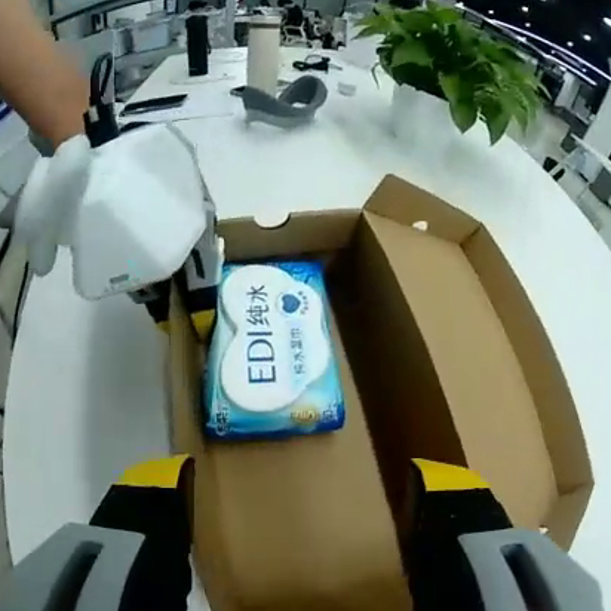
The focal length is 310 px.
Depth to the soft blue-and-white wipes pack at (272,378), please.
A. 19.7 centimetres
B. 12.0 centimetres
A.
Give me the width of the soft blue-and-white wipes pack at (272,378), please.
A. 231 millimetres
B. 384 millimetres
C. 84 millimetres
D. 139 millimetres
C.
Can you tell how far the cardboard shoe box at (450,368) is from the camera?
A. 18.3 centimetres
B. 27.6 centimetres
A.
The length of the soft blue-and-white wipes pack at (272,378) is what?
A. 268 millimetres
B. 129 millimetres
B.
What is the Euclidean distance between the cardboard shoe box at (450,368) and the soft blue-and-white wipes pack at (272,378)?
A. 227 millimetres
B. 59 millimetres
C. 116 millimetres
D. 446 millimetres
C.
